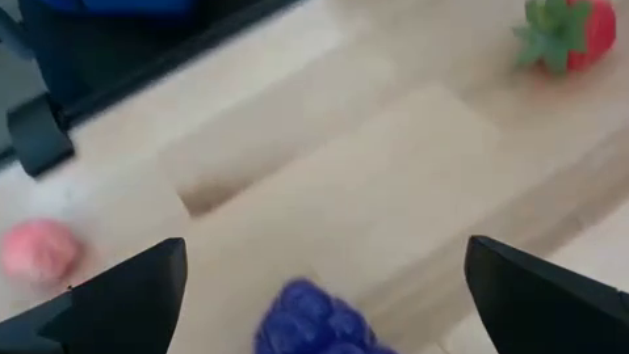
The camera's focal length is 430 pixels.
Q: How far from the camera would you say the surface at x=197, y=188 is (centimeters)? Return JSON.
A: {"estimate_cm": 18.7}
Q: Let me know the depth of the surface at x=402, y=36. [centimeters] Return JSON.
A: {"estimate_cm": 22.3}
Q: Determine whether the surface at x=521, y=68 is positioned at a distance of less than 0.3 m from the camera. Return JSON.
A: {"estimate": true}
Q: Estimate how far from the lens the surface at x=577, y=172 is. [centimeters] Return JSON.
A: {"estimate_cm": 17.3}
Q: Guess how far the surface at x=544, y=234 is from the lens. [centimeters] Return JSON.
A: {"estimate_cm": 16.1}
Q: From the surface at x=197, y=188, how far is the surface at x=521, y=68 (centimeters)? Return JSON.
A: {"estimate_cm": 15.9}
